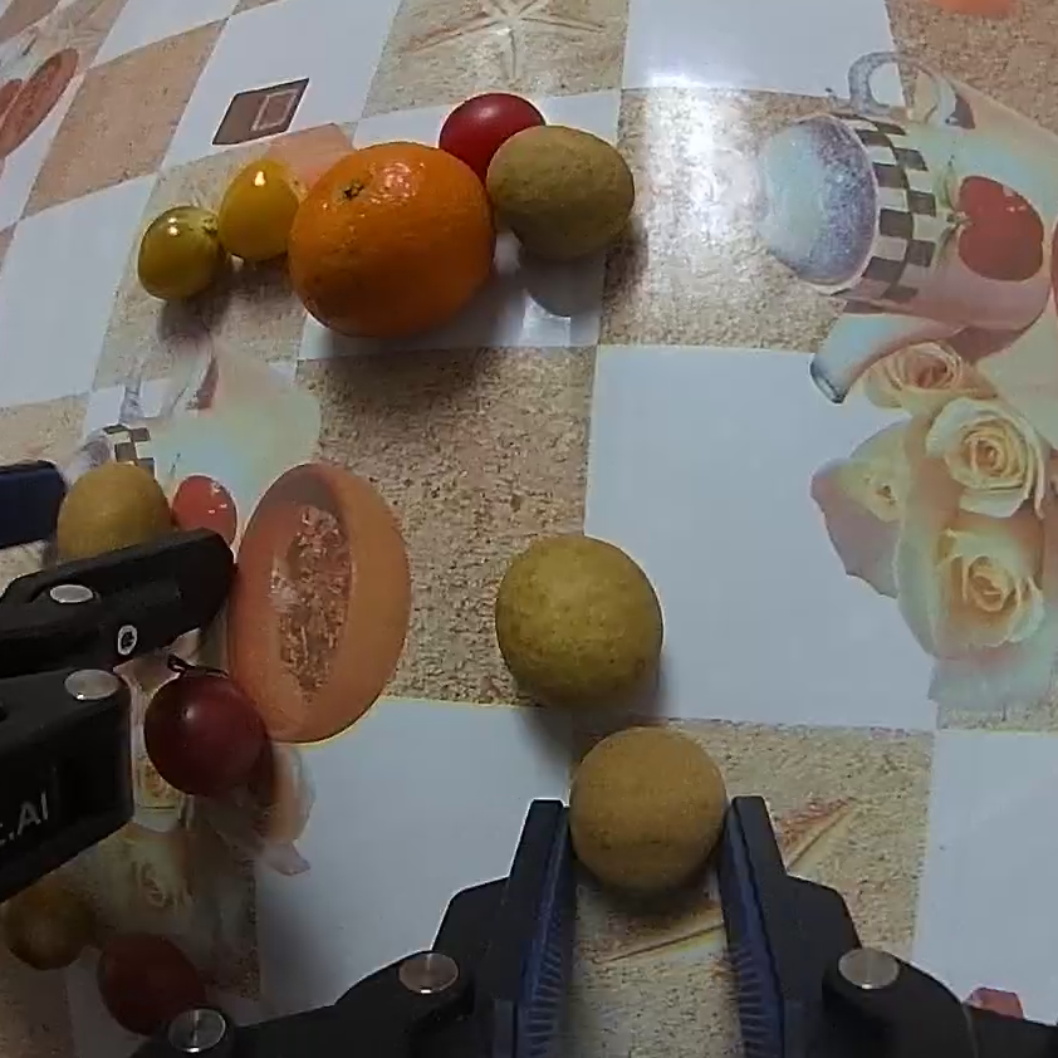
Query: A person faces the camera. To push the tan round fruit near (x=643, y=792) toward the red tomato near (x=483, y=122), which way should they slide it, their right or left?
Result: right
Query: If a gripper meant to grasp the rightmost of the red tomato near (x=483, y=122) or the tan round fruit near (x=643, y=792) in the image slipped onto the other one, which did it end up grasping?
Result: the red tomato
